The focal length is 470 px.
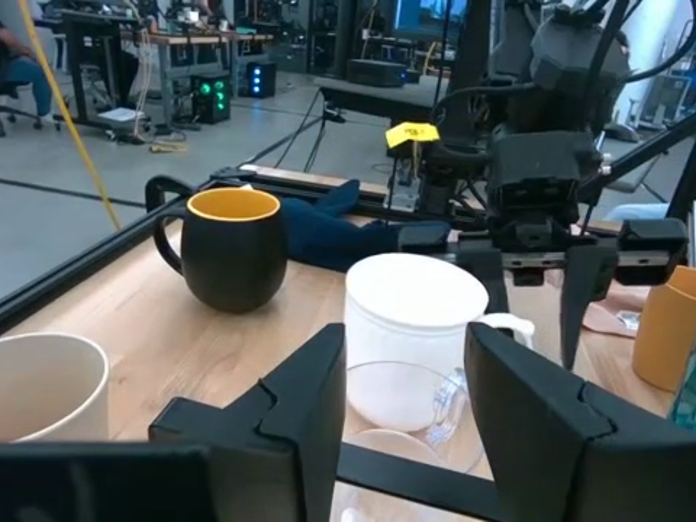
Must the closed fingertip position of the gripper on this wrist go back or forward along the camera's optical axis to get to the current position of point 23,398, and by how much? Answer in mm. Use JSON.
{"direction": "forward", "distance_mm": 150}

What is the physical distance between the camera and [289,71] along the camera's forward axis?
5824 mm

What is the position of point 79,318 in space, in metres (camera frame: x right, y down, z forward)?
(-0.260, 0.055, 0.460)

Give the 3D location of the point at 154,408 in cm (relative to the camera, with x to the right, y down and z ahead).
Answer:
(-15.0, 11.4, 36.7)

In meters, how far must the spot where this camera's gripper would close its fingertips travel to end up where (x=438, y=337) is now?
0.154

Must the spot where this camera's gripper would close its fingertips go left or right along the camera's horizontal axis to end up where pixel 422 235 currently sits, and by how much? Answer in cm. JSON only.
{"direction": "right", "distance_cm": 3.9}

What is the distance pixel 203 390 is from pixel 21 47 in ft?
15.028

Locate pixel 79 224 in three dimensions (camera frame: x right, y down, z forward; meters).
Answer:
(-1.529, -0.210, 2.711)

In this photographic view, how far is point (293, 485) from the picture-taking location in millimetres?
58

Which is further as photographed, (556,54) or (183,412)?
(556,54)

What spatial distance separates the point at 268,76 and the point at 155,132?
5.726 ft

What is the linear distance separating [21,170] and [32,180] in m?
0.277

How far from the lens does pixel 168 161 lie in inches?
148.59

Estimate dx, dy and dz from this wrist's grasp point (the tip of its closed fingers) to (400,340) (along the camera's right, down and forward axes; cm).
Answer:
(1.5, 2.4, 14.9)

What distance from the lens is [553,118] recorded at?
0.320m

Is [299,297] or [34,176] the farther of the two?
[34,176]

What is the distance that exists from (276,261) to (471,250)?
8.59 inches

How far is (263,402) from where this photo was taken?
0.068 metres

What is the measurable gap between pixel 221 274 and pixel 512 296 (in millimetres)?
294

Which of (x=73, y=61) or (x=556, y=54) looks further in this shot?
(x=73, y=61)

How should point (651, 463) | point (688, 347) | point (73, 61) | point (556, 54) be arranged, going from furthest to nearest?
point (73, 61), point (688, 347), point (556, 54), point (651, 463)

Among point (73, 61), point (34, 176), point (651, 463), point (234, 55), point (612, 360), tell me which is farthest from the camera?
point (234, 55)

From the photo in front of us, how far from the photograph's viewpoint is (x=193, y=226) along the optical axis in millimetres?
434

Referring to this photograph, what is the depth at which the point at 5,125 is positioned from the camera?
14.104 ft

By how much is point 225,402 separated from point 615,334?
427 mm

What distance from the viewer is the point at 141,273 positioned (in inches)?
21.53

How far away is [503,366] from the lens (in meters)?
0.081
